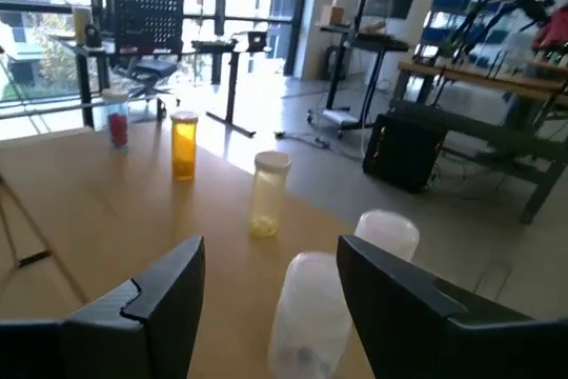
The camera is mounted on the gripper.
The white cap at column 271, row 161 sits 14 centimeters from the gripper's fingertips.
